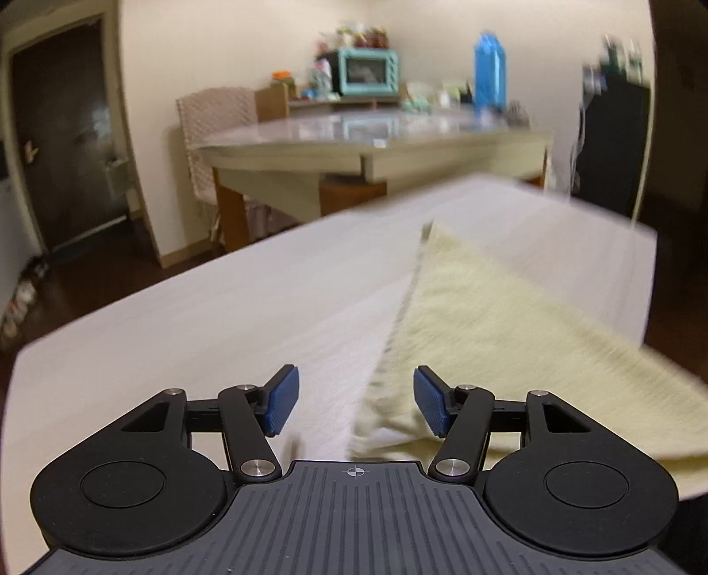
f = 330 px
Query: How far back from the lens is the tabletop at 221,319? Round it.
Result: Its depth is about 0.26 metres.
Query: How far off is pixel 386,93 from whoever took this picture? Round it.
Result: The depth is 1.80 metres.
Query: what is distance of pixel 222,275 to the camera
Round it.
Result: 0.32 metres.
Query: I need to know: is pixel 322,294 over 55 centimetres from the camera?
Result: no
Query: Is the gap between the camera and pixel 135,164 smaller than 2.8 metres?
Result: yes
